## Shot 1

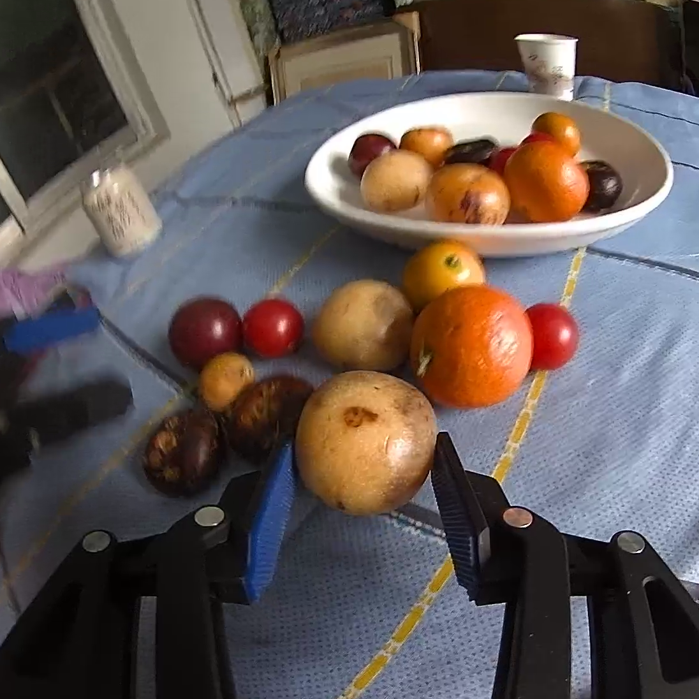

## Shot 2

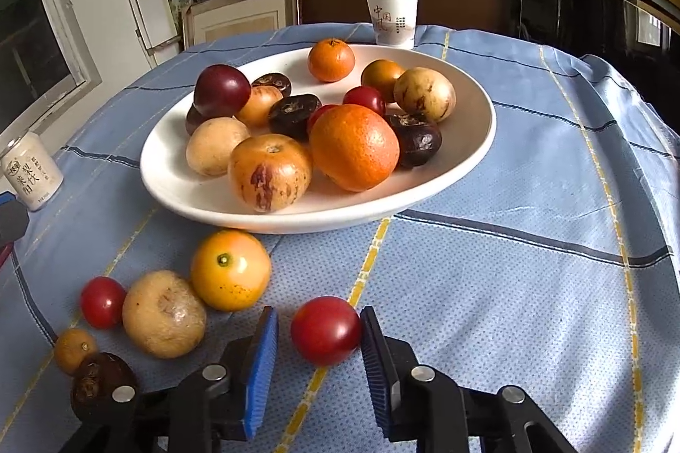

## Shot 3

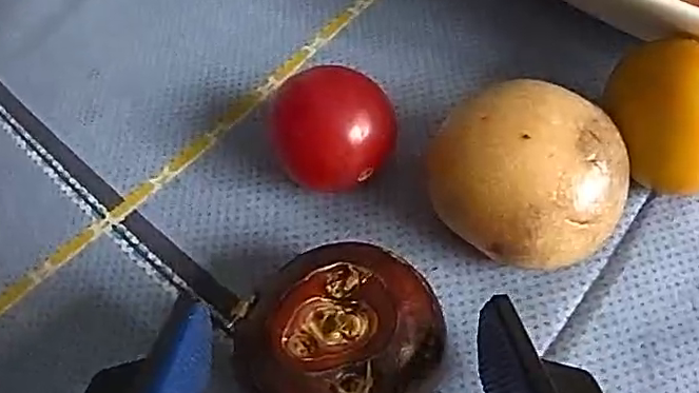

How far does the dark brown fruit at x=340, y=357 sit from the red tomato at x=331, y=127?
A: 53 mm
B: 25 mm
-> A: 53 mm
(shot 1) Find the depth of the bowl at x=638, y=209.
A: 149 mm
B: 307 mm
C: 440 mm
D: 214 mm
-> A: 149 mm
